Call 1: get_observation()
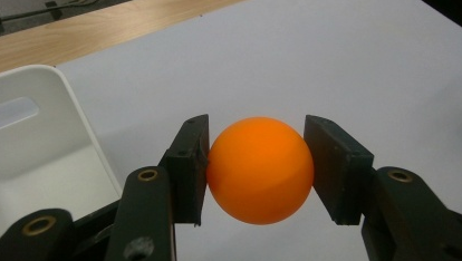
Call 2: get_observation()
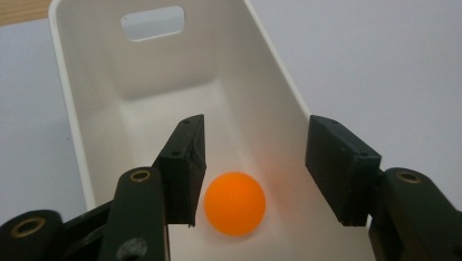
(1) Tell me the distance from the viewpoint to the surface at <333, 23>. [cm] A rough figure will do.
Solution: 28
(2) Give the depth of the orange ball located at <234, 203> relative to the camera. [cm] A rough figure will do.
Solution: 17
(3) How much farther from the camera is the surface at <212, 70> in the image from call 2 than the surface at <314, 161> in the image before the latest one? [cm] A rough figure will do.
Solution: 11
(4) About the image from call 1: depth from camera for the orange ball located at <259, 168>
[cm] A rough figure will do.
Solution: 9
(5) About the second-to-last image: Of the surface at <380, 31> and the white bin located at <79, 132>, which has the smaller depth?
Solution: white bin located at <79, 132>
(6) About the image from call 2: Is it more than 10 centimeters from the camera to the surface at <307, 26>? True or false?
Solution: True.
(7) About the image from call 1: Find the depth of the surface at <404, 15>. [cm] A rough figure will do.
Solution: 41
